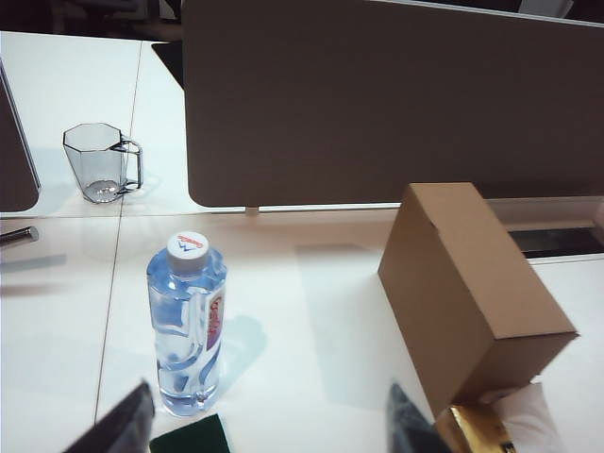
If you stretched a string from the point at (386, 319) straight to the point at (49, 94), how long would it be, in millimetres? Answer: approx. 822 mm
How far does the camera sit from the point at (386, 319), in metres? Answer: approx. 0.605 m
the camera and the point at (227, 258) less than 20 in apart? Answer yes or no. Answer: no
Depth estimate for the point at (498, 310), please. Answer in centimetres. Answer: approx. 41.4 cm
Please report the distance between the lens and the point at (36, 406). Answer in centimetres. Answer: approx. 44.7 cm
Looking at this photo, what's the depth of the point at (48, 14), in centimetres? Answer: approx. 220.9 cm
